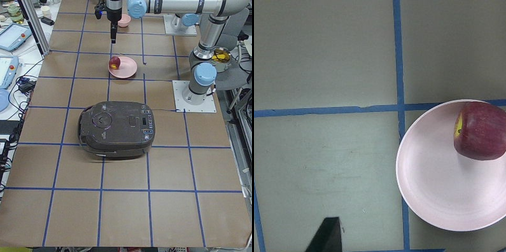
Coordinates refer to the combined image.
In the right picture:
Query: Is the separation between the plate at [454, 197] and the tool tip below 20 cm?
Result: no
